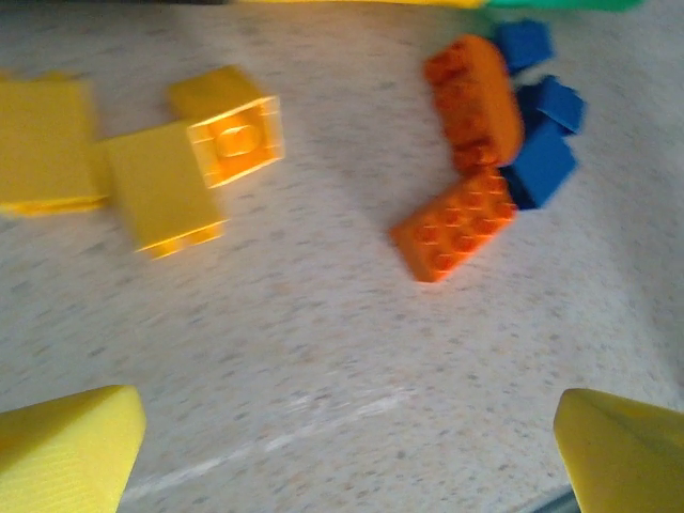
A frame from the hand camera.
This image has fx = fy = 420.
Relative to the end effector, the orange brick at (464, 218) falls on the right.
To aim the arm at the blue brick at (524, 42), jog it eighty-seven millimetres right and seventy-four millimetres up.
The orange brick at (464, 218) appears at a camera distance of two hundred eight millimetres.
